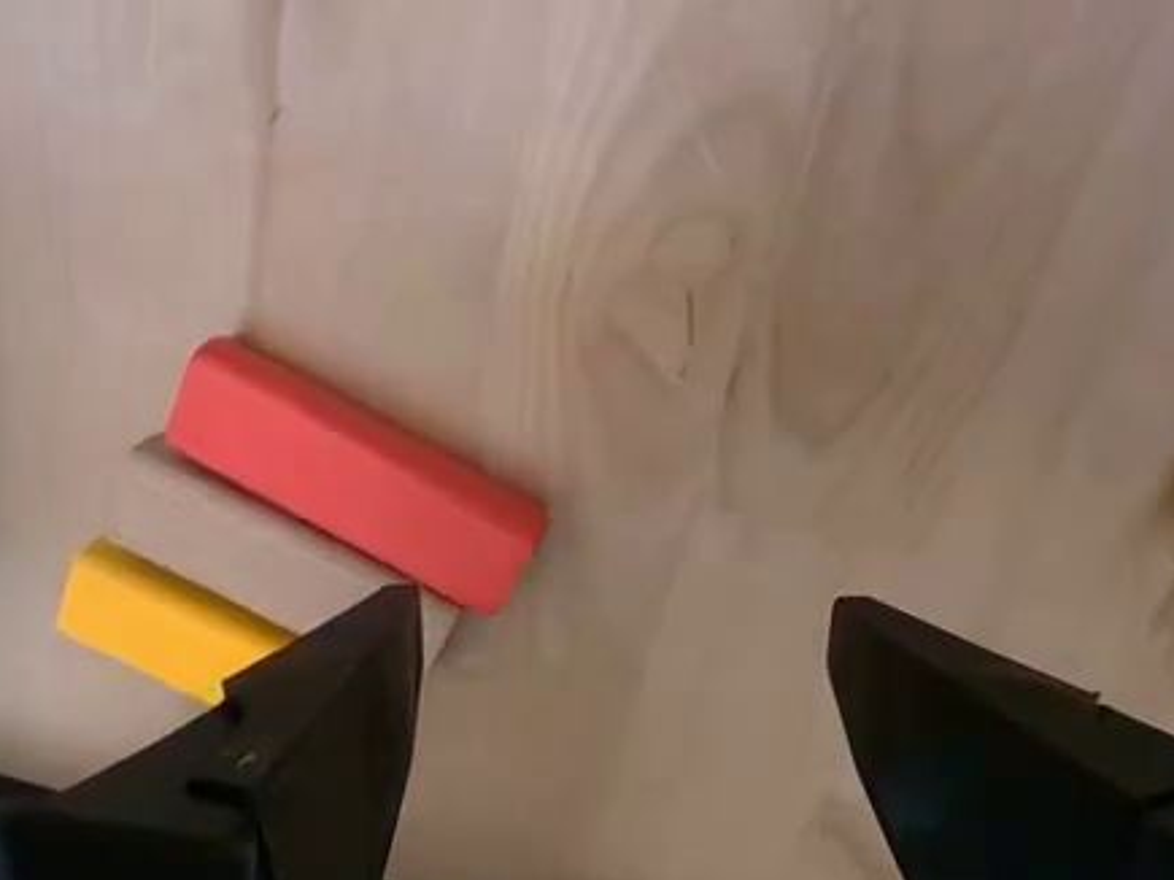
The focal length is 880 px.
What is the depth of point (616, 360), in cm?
17.3
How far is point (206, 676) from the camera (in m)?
0.199
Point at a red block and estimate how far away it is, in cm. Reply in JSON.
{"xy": [322, 457], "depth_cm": 17.4}
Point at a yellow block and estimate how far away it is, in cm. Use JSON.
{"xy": [141, 616], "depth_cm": 19.6}
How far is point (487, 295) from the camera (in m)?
0.172
